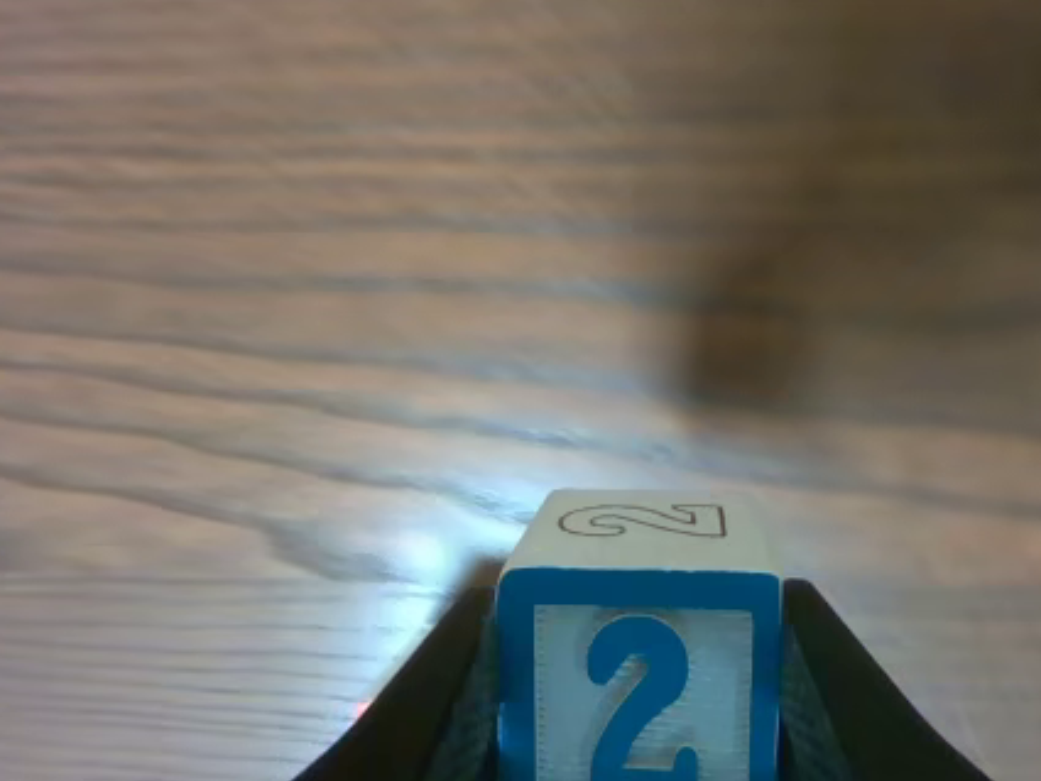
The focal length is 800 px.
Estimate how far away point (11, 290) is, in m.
0.17
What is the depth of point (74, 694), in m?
0.18
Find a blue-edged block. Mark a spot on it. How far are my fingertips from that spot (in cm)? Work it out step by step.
Where the fingertips would meet: pixel (623, 648), depth ≈ 9.5 cm
Blue-edged block: pixel (640, 559), depth ≈ 8.3 cm
Forward = object depth - fingertip depth = 8.3 - 9.5 = -1.2 cm
Right of the fingertips ≈ 0.2 cm
Down from the fingertips ≈ -1.4 cm
Total distance = sqrt(forward^2 + right^2 + down^2) = sqrt((-1.2)^2 + 0.2^2 + (-1.4)^2) = 1.9 cm
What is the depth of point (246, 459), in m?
0.17
